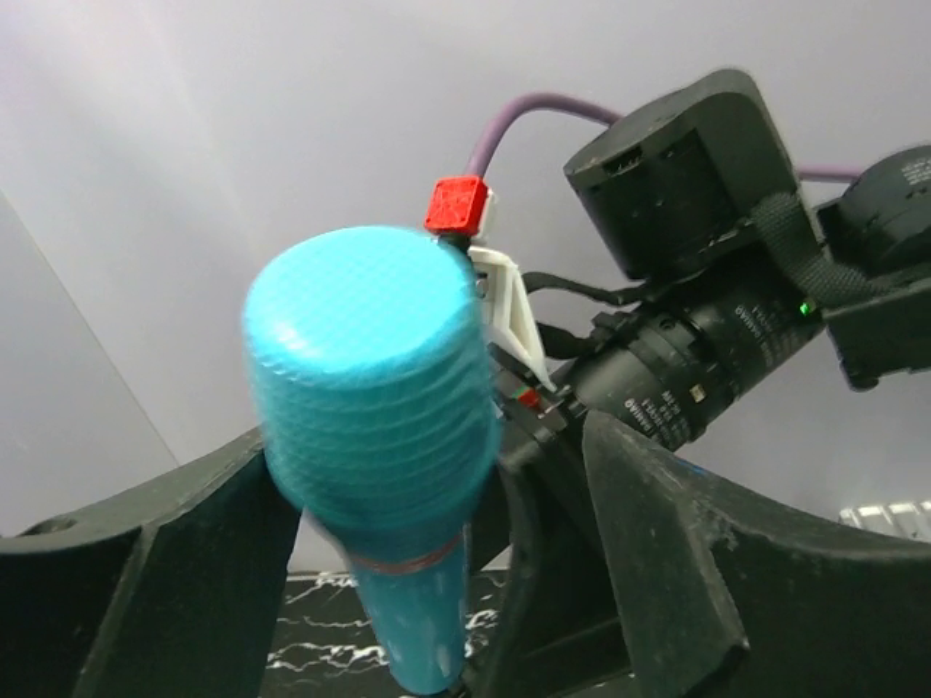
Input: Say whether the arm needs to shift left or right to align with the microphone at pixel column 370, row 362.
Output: left
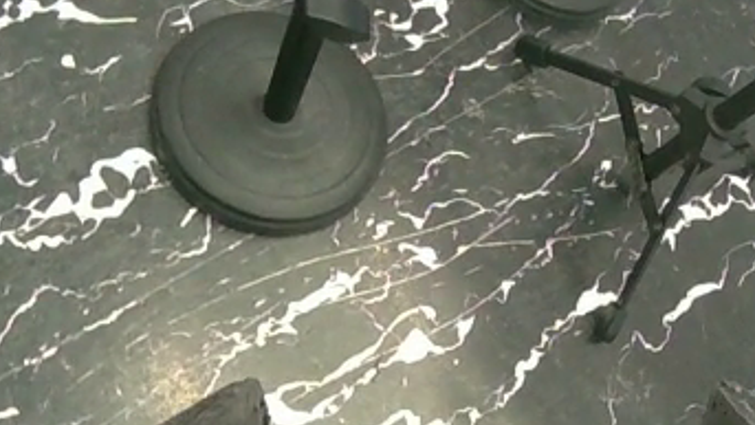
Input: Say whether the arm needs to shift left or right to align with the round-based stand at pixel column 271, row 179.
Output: left
